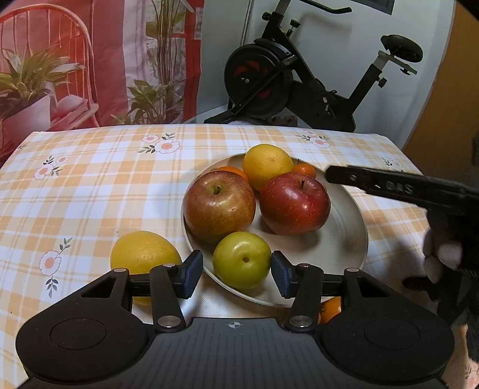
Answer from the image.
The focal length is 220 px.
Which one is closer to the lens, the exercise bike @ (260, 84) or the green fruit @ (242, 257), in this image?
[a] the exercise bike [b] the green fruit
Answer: [b] the green fruit
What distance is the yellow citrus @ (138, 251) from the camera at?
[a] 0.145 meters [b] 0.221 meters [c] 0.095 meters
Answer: [a] 0.145 meters
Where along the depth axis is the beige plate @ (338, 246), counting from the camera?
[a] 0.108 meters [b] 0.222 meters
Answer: [b] 0.222 meters
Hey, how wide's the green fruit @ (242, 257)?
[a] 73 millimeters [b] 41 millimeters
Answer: [b] 41 millimeters
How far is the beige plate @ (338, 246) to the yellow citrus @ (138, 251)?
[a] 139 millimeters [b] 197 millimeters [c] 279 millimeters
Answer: [b] 197 millimeters
